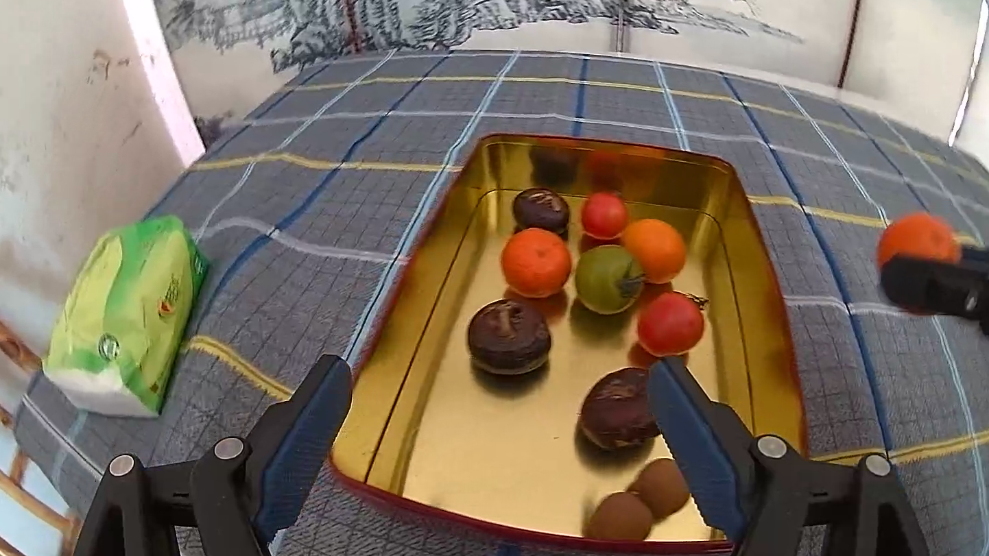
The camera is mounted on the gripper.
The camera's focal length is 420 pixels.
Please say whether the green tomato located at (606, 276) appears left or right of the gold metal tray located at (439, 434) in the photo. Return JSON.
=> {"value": "right"}
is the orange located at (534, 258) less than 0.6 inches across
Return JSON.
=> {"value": false}
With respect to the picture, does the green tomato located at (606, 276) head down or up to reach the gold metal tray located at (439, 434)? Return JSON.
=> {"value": "down"}
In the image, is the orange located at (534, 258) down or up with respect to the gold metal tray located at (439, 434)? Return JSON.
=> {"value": "up"}
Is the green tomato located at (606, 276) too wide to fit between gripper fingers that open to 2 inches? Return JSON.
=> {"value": false}
